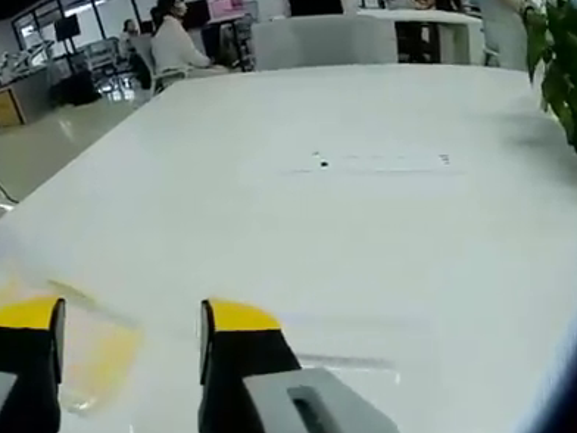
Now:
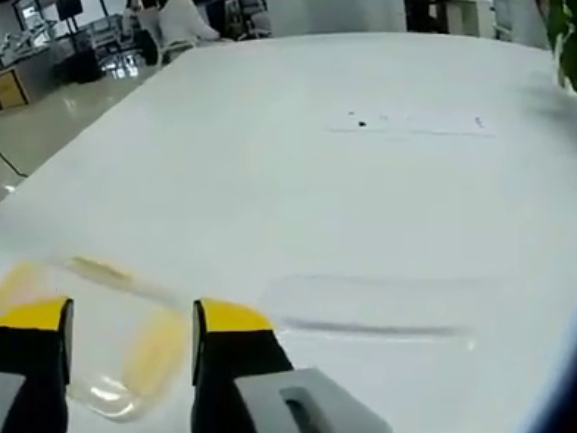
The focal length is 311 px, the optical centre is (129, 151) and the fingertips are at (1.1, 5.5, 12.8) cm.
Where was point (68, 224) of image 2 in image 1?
[52, 250]
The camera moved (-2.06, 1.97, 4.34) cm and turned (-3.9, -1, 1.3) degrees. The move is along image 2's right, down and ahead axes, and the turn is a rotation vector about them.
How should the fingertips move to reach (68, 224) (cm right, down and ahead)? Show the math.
Same point in image 1: (52, 250)
Lens distortion: small
With the camera's turn undone = (52, 250) rotated by (3.9, 1, -1.3) degrees = (61, 228)
Shift in x = 61 - 68 = -7 px, too small to triangulate
Depth by eye: about 35.8 cm
Right of the camera: about -7.2 cm
Down from the camera: about 8.7 cm
From the fingertips = (right, down, depth) - fingertips = (-7.2, 8.7, 35.8) - (1.1, 5.5, 12.8) = (-8.3, 3.2, 23.0) cm
Would closing now pinch that exact spot? no
